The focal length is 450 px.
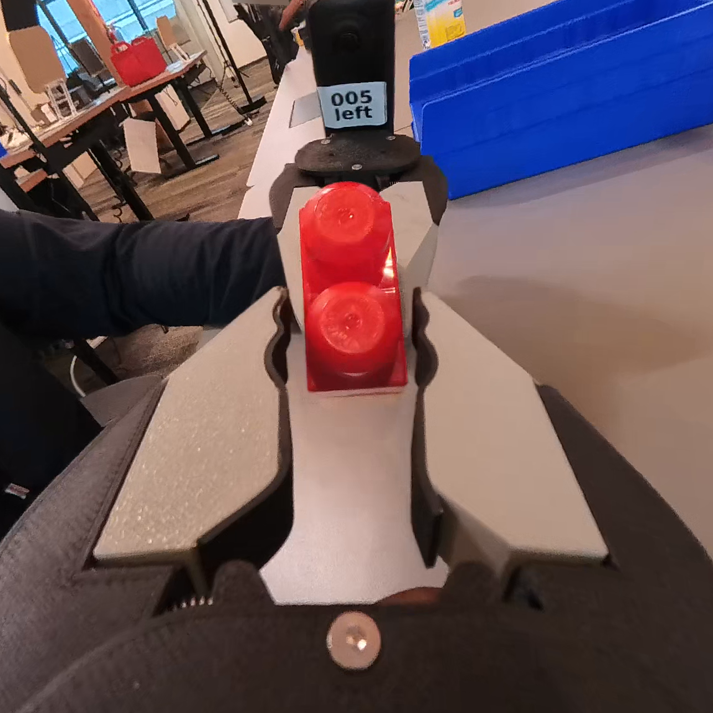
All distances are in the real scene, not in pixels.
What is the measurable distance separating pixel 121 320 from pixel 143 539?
1.456 ft

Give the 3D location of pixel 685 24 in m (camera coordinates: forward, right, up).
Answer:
(0.335, 0.254, 0.259)

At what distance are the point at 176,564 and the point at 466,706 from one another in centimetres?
4.0

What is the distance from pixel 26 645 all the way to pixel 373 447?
0.749 feet

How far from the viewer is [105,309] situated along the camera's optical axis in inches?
17.28

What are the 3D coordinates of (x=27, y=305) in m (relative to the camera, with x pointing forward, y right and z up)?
(0.411, -0.308, 0.049)

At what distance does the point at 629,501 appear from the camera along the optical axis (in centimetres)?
7.1

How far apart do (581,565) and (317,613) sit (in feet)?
0.121

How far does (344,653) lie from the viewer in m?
0.053

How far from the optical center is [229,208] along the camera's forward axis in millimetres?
2953

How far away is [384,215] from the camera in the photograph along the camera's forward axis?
0.419 feet

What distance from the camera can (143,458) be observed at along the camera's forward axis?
0.077 m

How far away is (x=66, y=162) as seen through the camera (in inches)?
75.99

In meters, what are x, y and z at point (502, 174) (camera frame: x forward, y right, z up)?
(0.433, 0.143, 0.182)

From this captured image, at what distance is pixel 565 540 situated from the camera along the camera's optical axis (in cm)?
6.6

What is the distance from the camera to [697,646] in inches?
2.18
